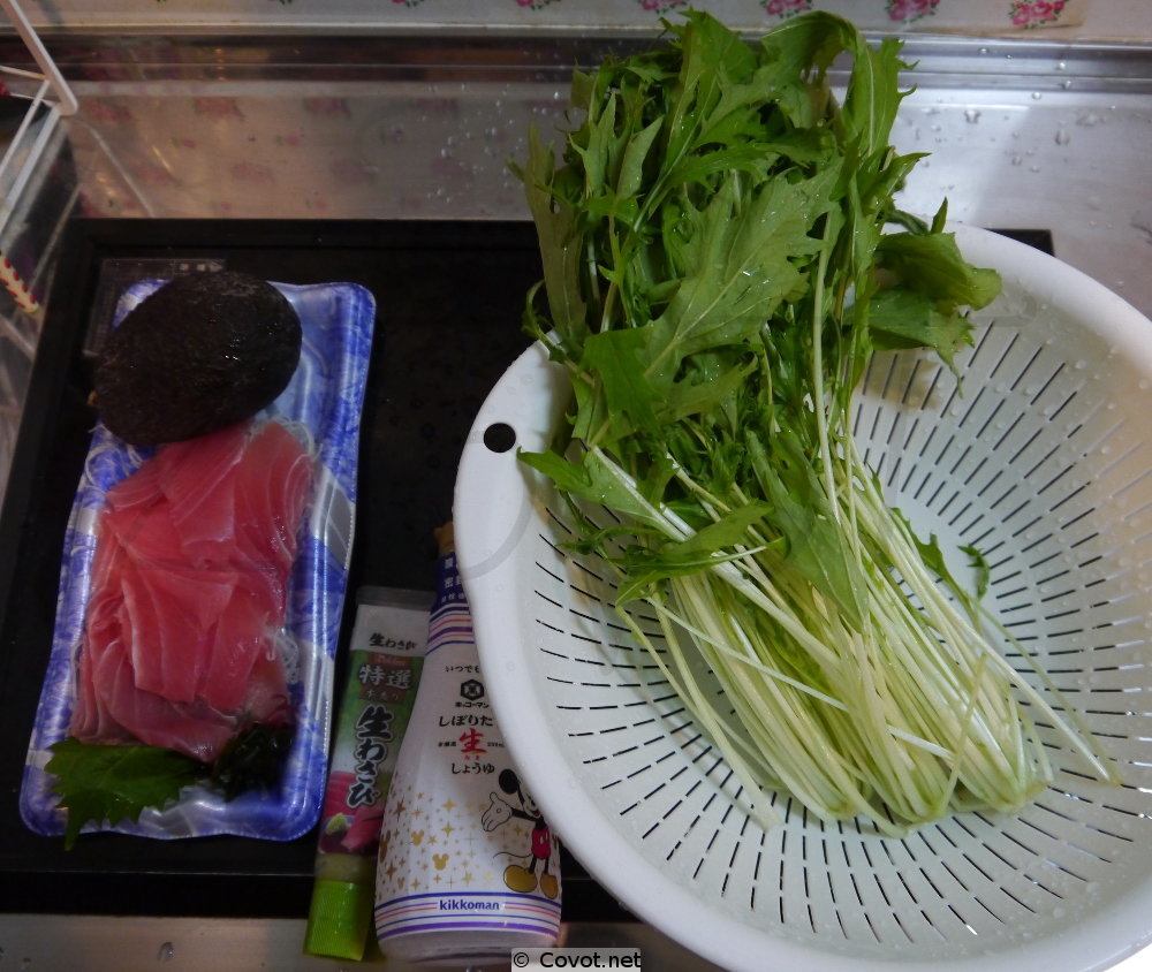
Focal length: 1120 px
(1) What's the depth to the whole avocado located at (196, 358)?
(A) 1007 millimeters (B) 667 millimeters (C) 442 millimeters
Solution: C
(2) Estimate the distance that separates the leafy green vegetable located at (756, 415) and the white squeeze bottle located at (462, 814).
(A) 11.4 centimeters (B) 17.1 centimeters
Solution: B
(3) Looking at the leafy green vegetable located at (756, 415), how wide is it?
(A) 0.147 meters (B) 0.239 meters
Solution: A
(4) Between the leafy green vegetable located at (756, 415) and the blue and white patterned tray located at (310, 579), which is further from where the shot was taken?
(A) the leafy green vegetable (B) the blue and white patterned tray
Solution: B
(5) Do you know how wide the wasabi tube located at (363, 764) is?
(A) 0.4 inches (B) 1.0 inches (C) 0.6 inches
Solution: B
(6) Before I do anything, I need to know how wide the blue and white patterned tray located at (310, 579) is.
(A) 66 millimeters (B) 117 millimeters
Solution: B
